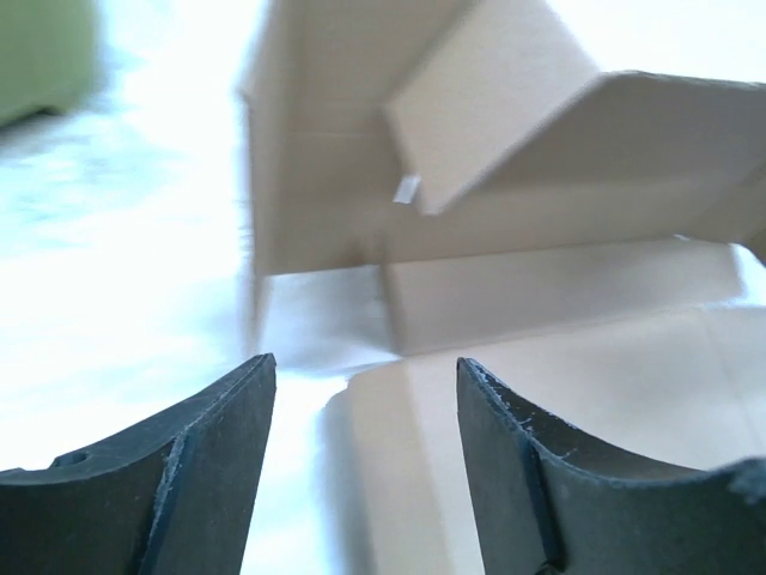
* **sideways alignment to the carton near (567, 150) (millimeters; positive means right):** +93
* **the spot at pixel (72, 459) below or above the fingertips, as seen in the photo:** below
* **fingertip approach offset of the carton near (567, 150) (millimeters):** 115
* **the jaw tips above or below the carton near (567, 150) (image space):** below
